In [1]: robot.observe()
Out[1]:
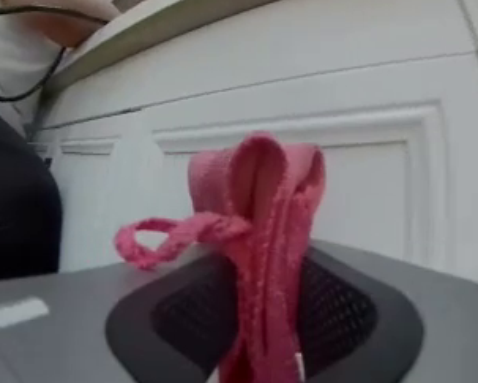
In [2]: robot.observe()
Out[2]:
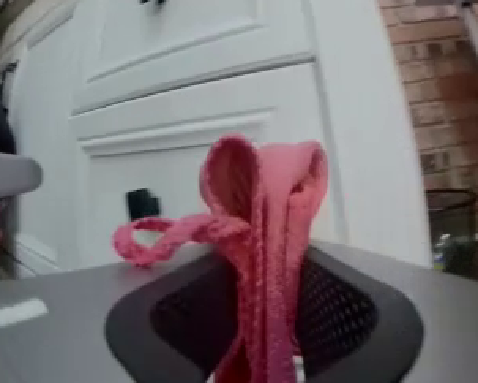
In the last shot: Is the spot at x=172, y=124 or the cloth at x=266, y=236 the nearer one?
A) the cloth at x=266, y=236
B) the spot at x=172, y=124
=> A)
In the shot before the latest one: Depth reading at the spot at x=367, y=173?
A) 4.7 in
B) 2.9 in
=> A)
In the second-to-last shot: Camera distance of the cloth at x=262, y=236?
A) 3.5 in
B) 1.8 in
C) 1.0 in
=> A)
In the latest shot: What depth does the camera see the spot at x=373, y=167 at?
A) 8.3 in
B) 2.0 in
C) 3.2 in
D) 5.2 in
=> D)
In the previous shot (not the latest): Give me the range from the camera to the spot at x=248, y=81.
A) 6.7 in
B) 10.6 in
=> A)
